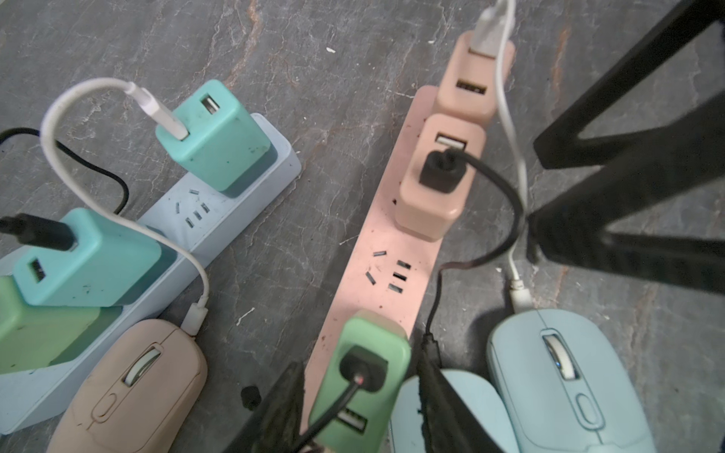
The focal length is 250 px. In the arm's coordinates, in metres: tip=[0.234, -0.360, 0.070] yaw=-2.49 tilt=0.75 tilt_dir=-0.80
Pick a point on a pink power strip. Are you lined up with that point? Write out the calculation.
Pink power strip: pixel (388, 243)
Where the gripper would land if it went straight down: (360, 371)
Gap right in the image ~ 0.012 m
Gap up in the image ~ 0.054 m
Image right, in the arm's axes = (cos(yaw), sin(yaw)) = (cos(-2.49), sin(-2.49)) = (-0.795, -0.606)
Image up, in the arm's axes = (-sin(yaw), cos(yaw)) = (0.606, -0.795)
Move = gap right * image right + gap up * image up = 0.012 * (-0.795, -0.606) + 0.054 * (0.606, -0.795) = (0.023, -0.050) m
Target = tip + move = (0.234, -0.360) + (0.023, -0.050) = (0.257, -0.410) m
Length of the move = sqrt(0.023**2 + (-0.050)**2) = 0.055 m
Lined up (within 0.02 m)? 0.055 >= 0.02, so no
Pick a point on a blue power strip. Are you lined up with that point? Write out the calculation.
Blue power strip: pixel (235, 204)
Where the gripper would land if it went straight down: (360, 371)
Gap right in the image ~ -0.083 m
Gap up in the image ~ 0.079 m
Image right, in the arm's axes = (cos(yaw), sin(yaw)) = (cos(-2.49), sin(-2.49)) = (-0.795, -0.606)
Image up, in the arm's axes = (-sin(yaw), cos(yaw)) = (0.606, -0.795)
Move = gap right * image right + gap up * image up = -0.083 * (-0.795, -0.606) + 0.079 * (0.606, -0.795) = (0.114, -0.013) m
Target = tip + move = (0.234, -0.360) + (0.114, -0.013) = (0.348, -0.373) m
Length of the move = sqrt(0.114**2 + (-0.013)**2) = 0.115 m
Lined up (within 0.02 m)? 0.115 >= 0.02, so no
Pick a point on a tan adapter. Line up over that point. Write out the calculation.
Tan adapter: pixel (467, 86)
Where the gripper would land if it went straight down: (360, 371)
Gap right in the image ~ 0.048 m
Gap up in the image ~ 0.108 m
Image right, in the arm's axes = (cos(yaw), sin(yaw)) = (cos(-2.49), sin(-2.49)) = (-0.795, -0.606)
Image up, in the arm's axes = (-sin(yaw), cos(yaw)) = (0.606, -0.795)
Move = gap right * image right + gap up * image up = 0.048 * (-0.795, -0.606) + 0.108 * (0.606, -0.795) = (0.027, -0.115) m
Target = tip + move = (0.234, -0.360) + (0.027, -0.115) = (0.261, -0.475) m
Length of the move = sqrt(0.027**2 + (-0.115)**2) = 0.118 m
Lined up to begin with (within 0.02 m)? 0.118 >= 0.02, so no
